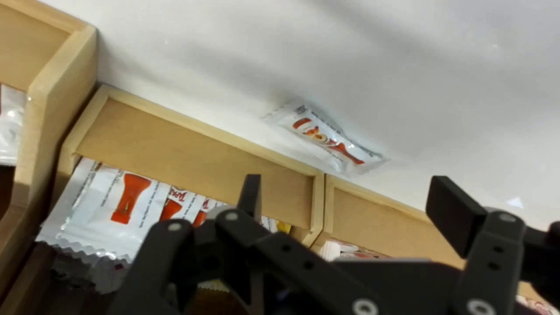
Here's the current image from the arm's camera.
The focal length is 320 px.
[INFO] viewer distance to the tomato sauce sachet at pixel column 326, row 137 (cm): 22
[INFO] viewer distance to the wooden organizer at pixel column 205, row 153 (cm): 21
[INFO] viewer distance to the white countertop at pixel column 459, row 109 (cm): 19
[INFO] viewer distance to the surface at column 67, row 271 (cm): 23
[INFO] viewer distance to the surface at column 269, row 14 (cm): 15
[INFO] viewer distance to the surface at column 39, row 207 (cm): 18
